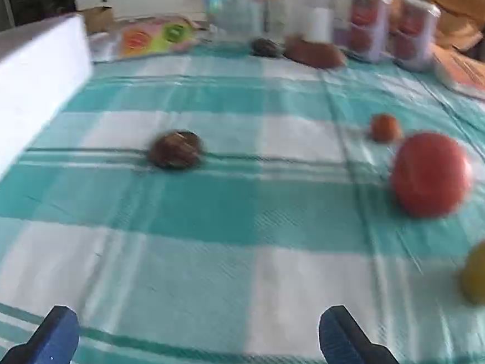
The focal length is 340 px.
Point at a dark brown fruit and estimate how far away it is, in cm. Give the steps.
Position in the image: (175, 150)
Edges: (148, 150), (203, 150)
Apparent span = 203 − 148 = 55 px
Actual span ≈ 4.8 cm
Distance from the camera = focal length × actual span ÷ apparent span = 340 × 4.8 ÷ 55 = 29.7 cm
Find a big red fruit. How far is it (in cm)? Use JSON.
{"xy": [432, 175], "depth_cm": 19.4}
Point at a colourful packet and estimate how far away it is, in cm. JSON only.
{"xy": [153, 39], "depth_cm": 48.0}
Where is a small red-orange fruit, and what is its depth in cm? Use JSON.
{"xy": [384, 127], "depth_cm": 28.9}
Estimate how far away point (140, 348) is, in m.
0.18
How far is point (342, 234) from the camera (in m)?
0.22
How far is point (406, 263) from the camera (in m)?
0.20
